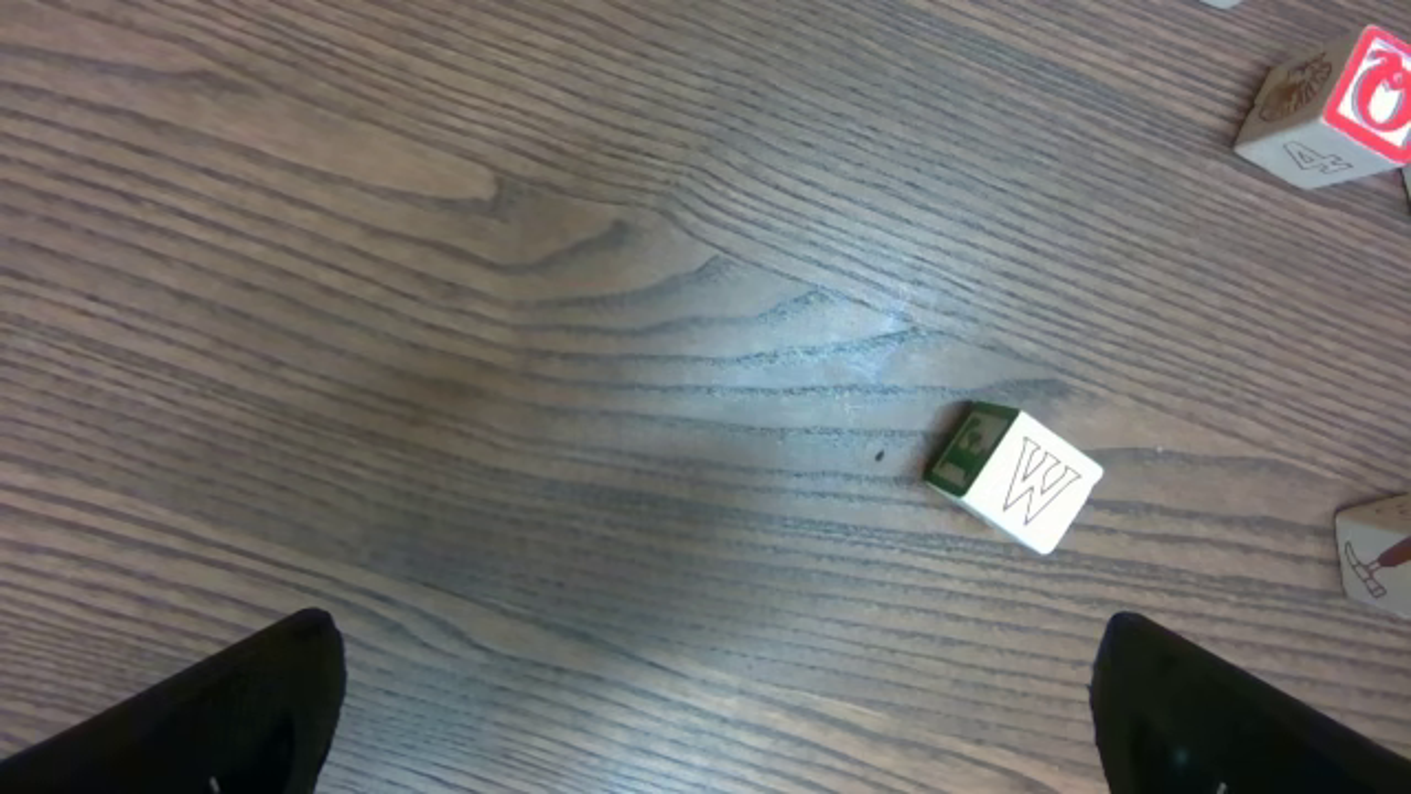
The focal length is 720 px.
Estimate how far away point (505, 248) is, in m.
0.208
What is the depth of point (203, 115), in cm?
19.9
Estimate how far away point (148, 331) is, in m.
0.200
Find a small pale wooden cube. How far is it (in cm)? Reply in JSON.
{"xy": [1017, 475], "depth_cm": 19.5}
